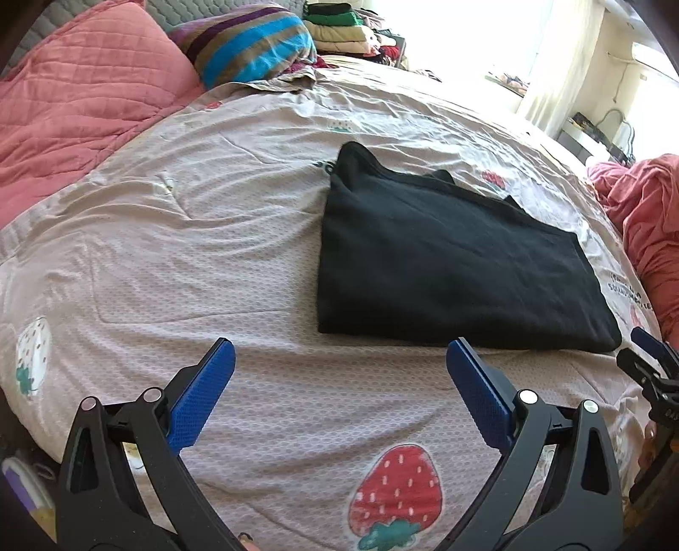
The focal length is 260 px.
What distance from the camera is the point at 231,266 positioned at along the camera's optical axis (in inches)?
7.49

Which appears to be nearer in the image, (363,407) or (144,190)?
(363,407)

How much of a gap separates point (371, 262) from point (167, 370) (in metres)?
0.153

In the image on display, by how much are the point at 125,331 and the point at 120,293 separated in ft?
0.127

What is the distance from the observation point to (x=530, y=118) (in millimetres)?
1865

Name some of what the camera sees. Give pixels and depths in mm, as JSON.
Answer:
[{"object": "black garment", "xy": [446, 259], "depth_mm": 194}, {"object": "pale strawberry-print bedsheet", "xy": [191, 237], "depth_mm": 200}]

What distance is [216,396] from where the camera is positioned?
3.42 inches

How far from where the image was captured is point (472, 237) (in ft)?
0.781

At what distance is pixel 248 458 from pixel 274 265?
13.8 centimetres

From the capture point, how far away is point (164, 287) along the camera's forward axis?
16.4cm

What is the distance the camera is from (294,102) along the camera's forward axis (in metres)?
0.446

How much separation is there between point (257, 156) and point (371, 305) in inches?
9.99

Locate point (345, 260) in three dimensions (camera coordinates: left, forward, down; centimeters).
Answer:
(-0.4, 17.9, -0.7)

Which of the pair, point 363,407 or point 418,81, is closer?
point 363,407

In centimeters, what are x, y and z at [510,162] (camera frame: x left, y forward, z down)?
(-41.0, 48.9, -25.9)

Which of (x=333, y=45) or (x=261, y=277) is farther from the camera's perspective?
(x=333, y=45)

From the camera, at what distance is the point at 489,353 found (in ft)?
0.568

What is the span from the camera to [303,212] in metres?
0.245
